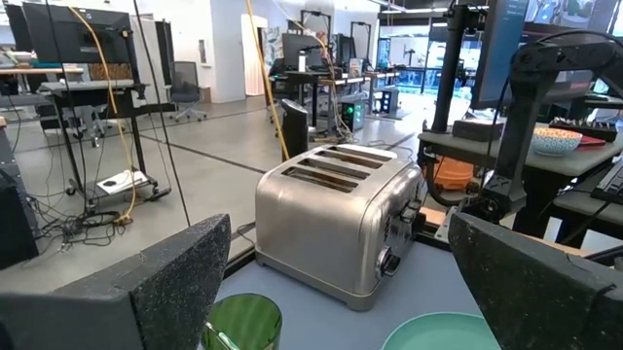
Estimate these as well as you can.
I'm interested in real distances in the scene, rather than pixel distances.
How far apart, point to point, are the spot at (x=83, y=192) and the spot at (x=201, y=322)? Answer: about 294.2 cm
Depth ordering question: the spot at (x=304, y=137) in front of the spot at (x=204, y=308) relative to the camera? Write 1 for yes and 0 for no. Answer: 0
Tell me the distance from the viewpoint to the spot at (x=83, y=192). Answer: about 243.7 cm
What's the camera depth reading for the spot at (x=201, y=322)? Answer: about 8.6 cm
Which is at less depth: the spot at (x=42, y=153) or the spot at (x=558, y=87)? Answer: the spot at (x=558, y=87)
Where along the depth axis is the spot at (x=400, y=172), counting from the camera? Answer: about 57.7 cm
